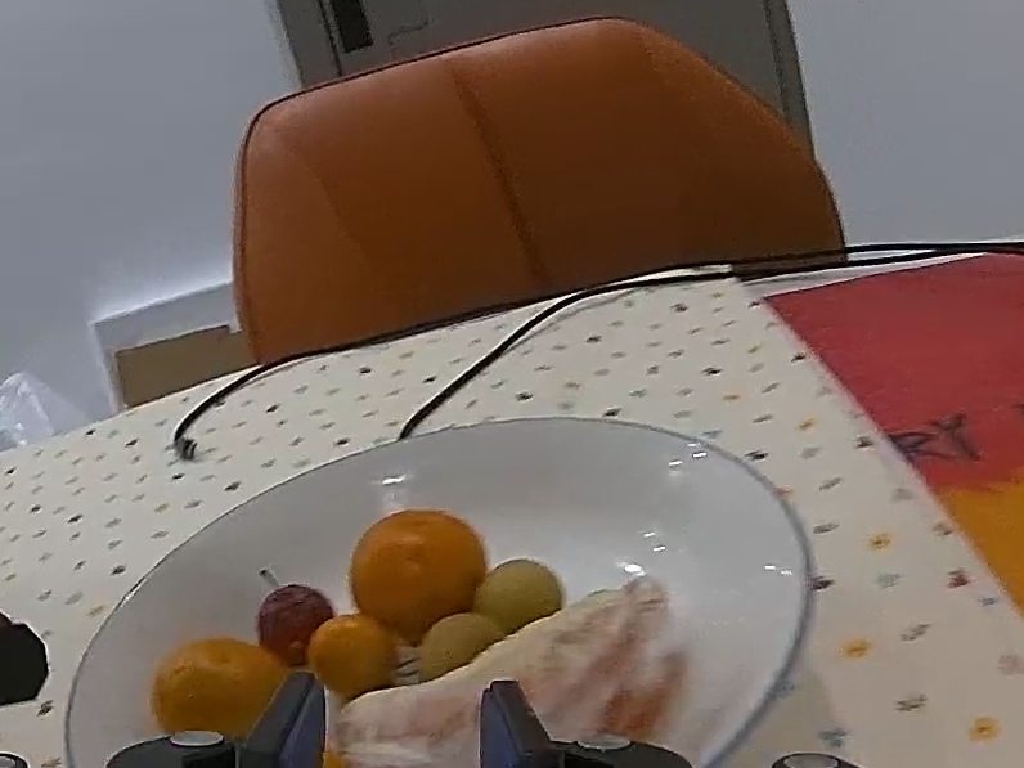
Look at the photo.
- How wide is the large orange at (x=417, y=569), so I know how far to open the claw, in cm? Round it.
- A gripper closing on the large orange at (x=417, y=569) needs an opening of about 4 cm.
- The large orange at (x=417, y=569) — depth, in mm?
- The depth of the large orange at (x=417, y=569) is 283 mm.
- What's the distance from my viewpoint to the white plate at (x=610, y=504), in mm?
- The camera sees the white plate at (x=610, y=504) at a depth of 304 mm.
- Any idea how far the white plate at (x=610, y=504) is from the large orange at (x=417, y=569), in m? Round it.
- Between the white plate at (x=610, y=504) and the large orange at (x=417, y=569), the distance is 0.07 m.
